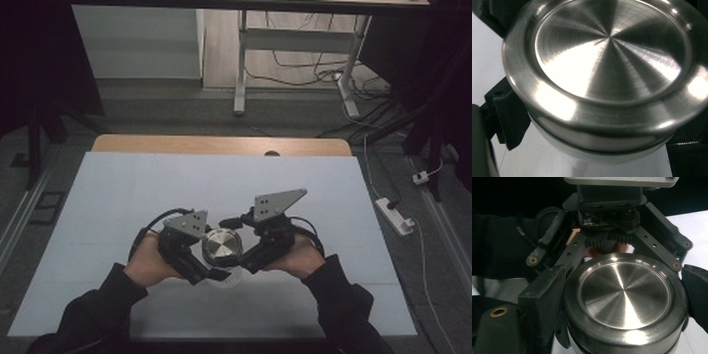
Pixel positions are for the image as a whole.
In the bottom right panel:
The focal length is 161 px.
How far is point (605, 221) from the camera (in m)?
0.124
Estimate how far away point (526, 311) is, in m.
0.062
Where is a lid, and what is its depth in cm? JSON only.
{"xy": [624, 295], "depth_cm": 7.9}
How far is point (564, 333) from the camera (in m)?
0.115
